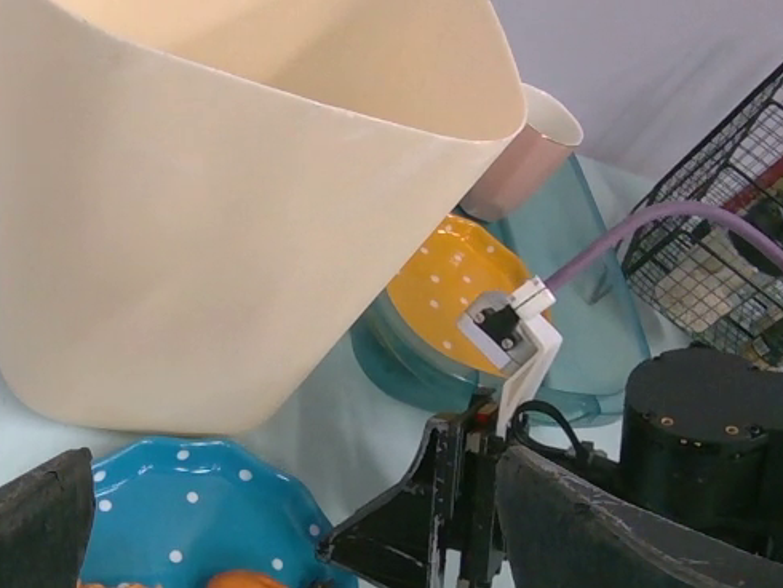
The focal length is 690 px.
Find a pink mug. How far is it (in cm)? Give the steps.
Location: (547, 139)
Edge pixels: (495, 221), (558, 101)
Apparent span = √((558 − 495)² + (221 − 101)²) = 136 px
Actual span ≈ 12.1 cm
Distance = focal length × actual span ÷ apparent span = 690 × 12.1 ÷ 136 = 61.4 cm
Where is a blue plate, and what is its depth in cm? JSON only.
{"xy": [203, 515], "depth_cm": 41.0}
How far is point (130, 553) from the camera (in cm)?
38.1
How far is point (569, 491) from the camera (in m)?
0.114
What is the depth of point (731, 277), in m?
0.619
